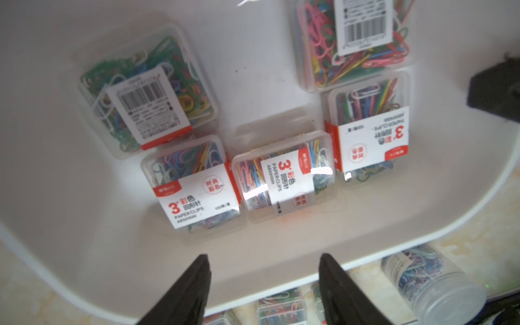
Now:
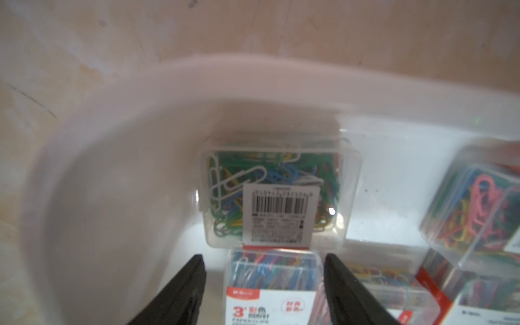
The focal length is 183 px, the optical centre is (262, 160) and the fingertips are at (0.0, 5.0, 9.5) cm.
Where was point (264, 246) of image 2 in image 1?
[157, 140]
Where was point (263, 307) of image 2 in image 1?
[190, 195]
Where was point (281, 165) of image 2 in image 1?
[134, 67]
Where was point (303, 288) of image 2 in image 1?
[211, 165]
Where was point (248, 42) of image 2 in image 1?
out of view
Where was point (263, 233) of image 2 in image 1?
[147, 127]
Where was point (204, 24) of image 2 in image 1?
out of view
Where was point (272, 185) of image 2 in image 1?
[125, 81]
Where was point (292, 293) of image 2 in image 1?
[204, 173]
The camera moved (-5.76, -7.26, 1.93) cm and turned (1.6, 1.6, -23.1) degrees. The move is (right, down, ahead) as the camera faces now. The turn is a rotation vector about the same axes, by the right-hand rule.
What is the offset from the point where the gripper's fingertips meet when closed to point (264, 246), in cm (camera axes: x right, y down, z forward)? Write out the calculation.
Same point in image 1: (157, 140)
Lens distortion: small
With the camera's turn undone = (157, 140) rotated by (-1.6, -1.6, 23.1) degrees = (166, 104)
Parallax in y = 104 − 246 = -142 px
Pixels from centre = 104 − 160 = -56 px
Depth = (focal length × move down − pixels from centre × move ahead) ÷ parallax = (183 × (-7.26) − (-56) × 1.93) ÷ (-142) = (-1328.58 − (-108.08)) ÷ (-142) = -1220.5 ÷ (-142) = 8.6 cm
Right of the camera ≈ 0.1 cm
Down from the camera ≈ 3.8 cm
From the fingertips = (right, down, depth) − fingertips = (0.1, 3.8, 8.6) − (0.0, 5.0, 9.5) = (0.1, -1.2, -0.9) cm
Between the fingers? maybe
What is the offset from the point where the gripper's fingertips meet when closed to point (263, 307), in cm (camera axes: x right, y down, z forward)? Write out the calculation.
Same point in image 1: (190, 195)
Lens distortion: small
With the camera's turn undone = (190, 195) rotated by (-1.6, -1.6, 23.1) degrees = (175, 168)
Parallax in y = 168 − 307 = -139 px
Pixels from centre = 168 − 160 = 8 px
Depth = (focal length × move down − pixels from centre × move ahead) ÷ parallax = (183 × (-7.26) − 8 × 1.93) ÷ (-139) = (-1328.58 − 15.44) ÷ (-139) = -1344.02 ÷ (-139) = 9.7 cm
Right of the camera ≈ 0.0 cm
Down from the camera ≈ 7.3 cm
From the fingertips = (right, down, depth) − fingertips = (0.0, 7.3, 9.7) − (0.0, 5.0, 9.5) = (0.0, 2.3, 0.2) cm
Between the fingers? no
